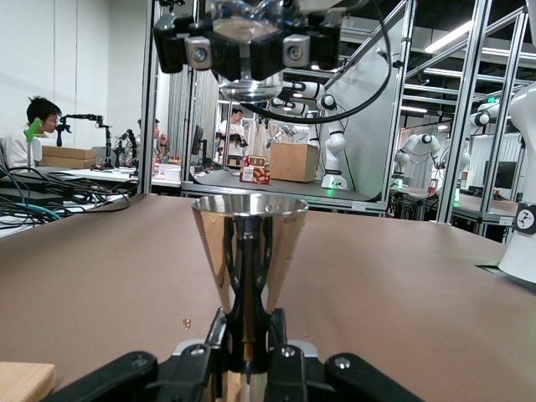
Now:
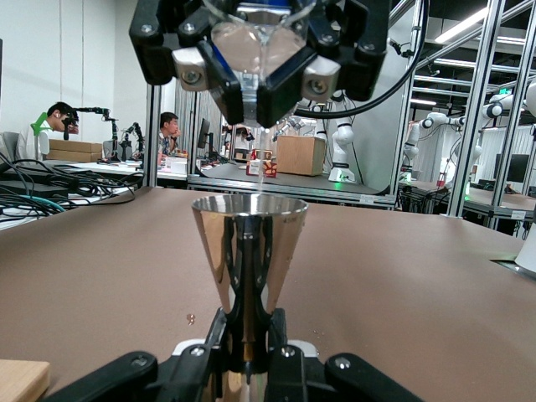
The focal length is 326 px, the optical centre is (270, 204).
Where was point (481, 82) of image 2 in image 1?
[468, 91]
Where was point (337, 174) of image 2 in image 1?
[330, 181]
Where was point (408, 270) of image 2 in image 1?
[396, 276]
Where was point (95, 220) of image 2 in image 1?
[91, 228]
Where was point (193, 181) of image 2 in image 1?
[186, 188]
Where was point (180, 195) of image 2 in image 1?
[174, 202]
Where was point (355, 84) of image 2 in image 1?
moved
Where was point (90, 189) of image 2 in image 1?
[84, 197]
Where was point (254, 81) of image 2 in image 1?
moved
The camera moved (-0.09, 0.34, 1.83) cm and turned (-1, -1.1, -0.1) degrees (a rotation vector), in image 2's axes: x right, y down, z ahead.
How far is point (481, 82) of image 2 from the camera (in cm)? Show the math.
Match in image 1: (468, 91)
Lens distortion: small
Without the rotation = (468, 91) rotated by (1, 1.1, 0.1) degrees = (478, 84)
Parallax in x = 478 − 481 = -3 px, too small to triangulate
Depth ≈ 117.1 cm
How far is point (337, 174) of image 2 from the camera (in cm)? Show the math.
Match in image 1: (330, 181)
Lens distortion: small
Without the rotation = (330, 181) rotated by (1, 1.1, 0.1) degrees = (337, 175)
Parallax in y = 175 − 174 = 1 px, too small to triangulate
Depth ≈ 247.3 cm
